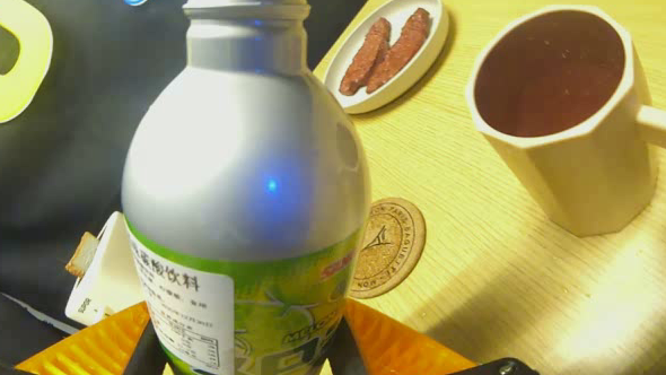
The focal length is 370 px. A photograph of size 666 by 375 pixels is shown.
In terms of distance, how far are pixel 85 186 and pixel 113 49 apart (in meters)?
0.311

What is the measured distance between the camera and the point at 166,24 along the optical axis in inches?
21.72

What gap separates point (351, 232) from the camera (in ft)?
0.287

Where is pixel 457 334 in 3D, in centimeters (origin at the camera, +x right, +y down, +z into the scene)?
(7.9, 10.0, 19.7)

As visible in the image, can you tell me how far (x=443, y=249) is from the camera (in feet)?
0.811

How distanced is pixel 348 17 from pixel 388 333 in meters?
0.716

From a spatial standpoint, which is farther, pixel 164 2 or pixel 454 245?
pixel 164 2

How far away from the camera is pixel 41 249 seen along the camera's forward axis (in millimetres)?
597

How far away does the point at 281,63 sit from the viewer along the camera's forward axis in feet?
0.249

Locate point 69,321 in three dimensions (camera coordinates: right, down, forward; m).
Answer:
(-0.608, 0.401, 0.677)

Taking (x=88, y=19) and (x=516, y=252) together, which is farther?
(x=88, y=19)

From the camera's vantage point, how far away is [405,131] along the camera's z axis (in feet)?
1.148

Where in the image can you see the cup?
(570,119)

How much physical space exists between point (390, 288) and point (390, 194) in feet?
0.316

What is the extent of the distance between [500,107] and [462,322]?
14.0 cm

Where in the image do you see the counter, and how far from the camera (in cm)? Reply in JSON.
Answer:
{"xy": [532, 275], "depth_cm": 18.9}

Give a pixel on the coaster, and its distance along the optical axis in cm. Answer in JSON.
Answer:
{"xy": [387, 246], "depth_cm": 27.8}

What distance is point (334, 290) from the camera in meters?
0.096

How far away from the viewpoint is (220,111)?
7.1 cm

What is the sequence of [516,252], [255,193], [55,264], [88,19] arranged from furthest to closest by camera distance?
[55,264] > [88,19] > [516,252] > [255,193]

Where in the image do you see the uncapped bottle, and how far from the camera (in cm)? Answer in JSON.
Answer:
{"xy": [245, 184], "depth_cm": 7.0}
